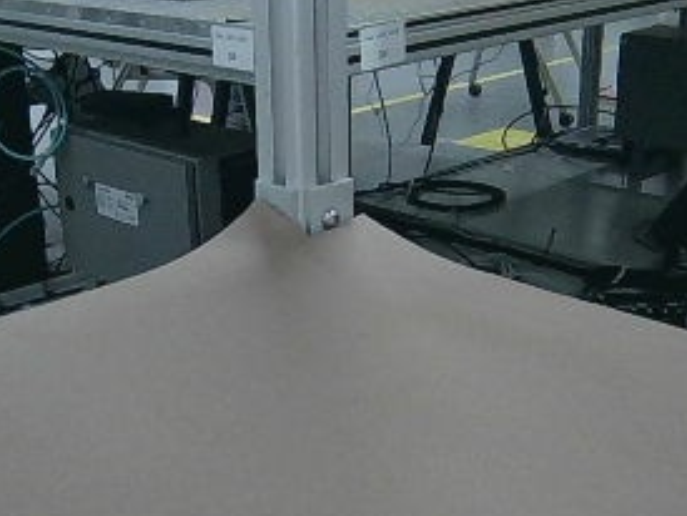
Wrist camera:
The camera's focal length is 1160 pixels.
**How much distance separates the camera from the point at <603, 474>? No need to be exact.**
approx. 35 centimetres

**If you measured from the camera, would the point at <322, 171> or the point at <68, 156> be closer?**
the point at <322, 171>

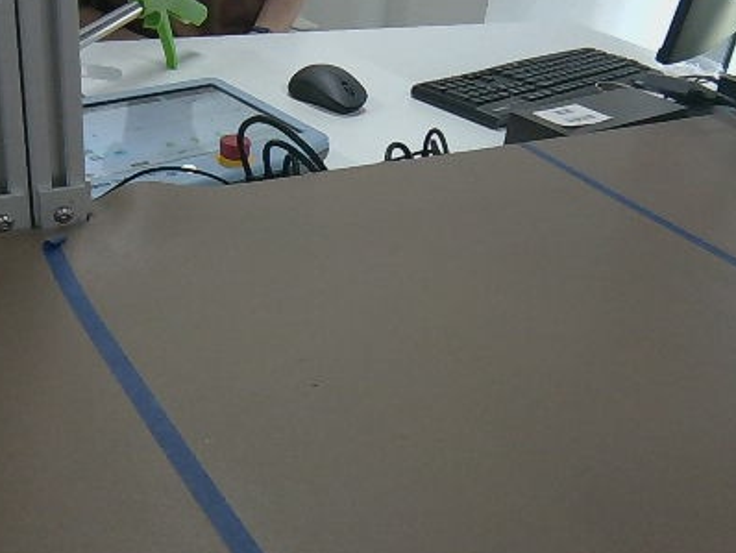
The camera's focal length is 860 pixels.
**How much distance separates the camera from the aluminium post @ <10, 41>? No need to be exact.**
approx. 43 centimetres

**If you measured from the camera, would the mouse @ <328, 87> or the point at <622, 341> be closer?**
the point at <622, 341>

